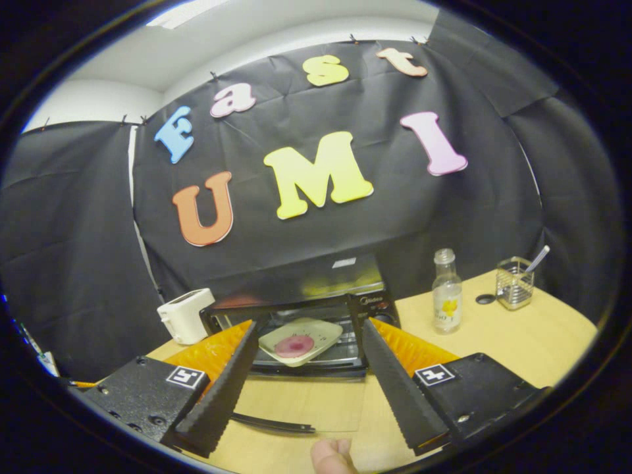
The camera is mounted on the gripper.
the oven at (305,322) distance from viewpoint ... 0.421 metres
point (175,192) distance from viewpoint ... 0.808 metres
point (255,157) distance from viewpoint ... 0.743 metres
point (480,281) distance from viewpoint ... 0.442 metres
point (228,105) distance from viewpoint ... 0.740 metres
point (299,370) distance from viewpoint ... 0.280 metres
